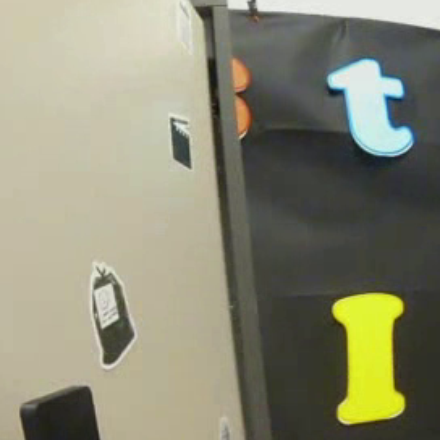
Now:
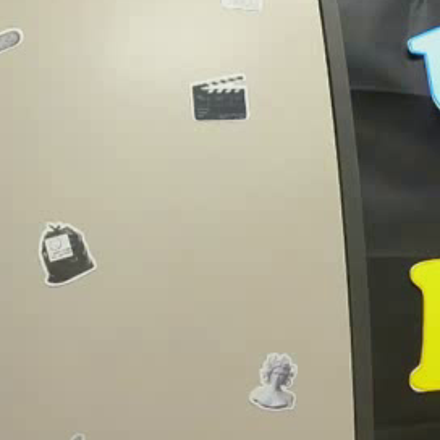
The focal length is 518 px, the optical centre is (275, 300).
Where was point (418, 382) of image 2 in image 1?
[346, 415]
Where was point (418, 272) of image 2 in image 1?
[340, 308]
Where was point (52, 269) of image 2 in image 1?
moved
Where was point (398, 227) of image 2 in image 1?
[318, 264]
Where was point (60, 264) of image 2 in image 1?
moved
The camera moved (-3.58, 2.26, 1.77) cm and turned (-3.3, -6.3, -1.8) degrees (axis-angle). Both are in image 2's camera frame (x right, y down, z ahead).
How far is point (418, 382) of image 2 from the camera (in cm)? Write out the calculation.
Match in image 1: (346, 415)
Lens distortion: too large to triangulate
Estimated depth ≈ 97.7 cm
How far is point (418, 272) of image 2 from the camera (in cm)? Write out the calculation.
Match in image 1: (340, 308)
Lens distortion: too large to triangulate
Estimated depth ≈ 95.1 cm
